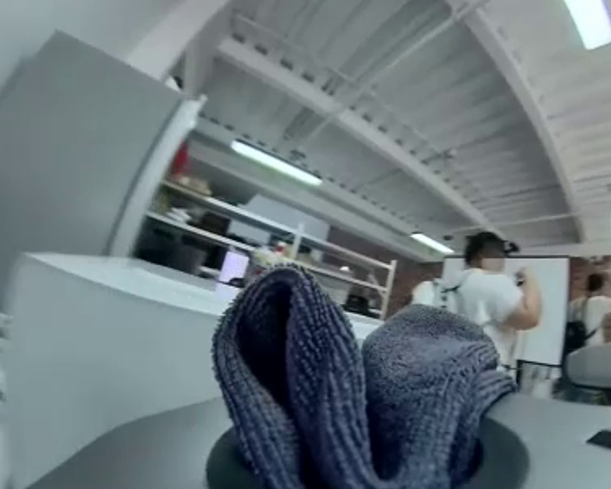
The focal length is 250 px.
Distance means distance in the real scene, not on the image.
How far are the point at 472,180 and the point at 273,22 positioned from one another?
9.618 ft

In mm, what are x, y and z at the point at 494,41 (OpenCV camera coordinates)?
(1089, -1296, 976)

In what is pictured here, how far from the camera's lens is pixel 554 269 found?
53.52 inches

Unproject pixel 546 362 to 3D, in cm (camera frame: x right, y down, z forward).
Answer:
(176.7, 92.8, 119.7)

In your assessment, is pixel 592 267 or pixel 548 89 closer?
pixel 548 89

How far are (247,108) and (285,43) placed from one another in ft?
3.888

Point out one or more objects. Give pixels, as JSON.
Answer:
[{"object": "cloth", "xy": [356, 401]}]

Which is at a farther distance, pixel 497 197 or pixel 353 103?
pixel 497 197

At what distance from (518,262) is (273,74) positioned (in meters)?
2.791

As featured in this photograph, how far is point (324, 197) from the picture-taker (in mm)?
4322

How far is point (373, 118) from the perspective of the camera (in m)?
2.387

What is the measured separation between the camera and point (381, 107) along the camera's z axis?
2.192 m

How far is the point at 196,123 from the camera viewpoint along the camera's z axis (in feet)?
10.587

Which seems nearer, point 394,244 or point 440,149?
point 440,149

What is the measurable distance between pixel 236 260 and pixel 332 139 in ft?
6.153

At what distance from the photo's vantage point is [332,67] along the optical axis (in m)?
1.917

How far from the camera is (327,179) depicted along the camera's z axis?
13.355 feet

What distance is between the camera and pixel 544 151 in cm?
173.6
